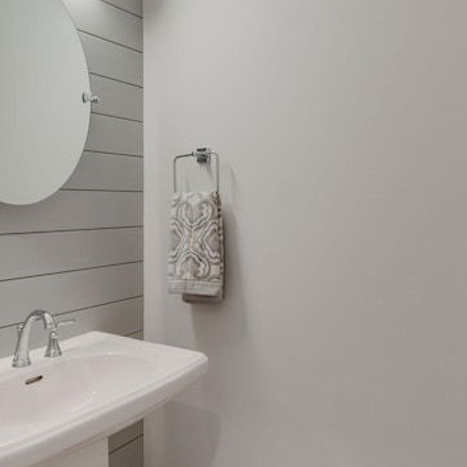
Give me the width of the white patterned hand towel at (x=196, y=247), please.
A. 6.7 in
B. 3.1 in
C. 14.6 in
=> A.
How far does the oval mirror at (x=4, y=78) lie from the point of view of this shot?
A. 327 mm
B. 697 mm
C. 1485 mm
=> C.
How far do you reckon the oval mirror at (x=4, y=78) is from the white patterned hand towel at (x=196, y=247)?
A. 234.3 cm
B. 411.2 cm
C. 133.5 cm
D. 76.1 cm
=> D.
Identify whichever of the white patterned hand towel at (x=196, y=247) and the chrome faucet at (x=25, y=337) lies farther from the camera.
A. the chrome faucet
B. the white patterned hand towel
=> B.
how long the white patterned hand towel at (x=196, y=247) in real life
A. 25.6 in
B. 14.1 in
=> B.
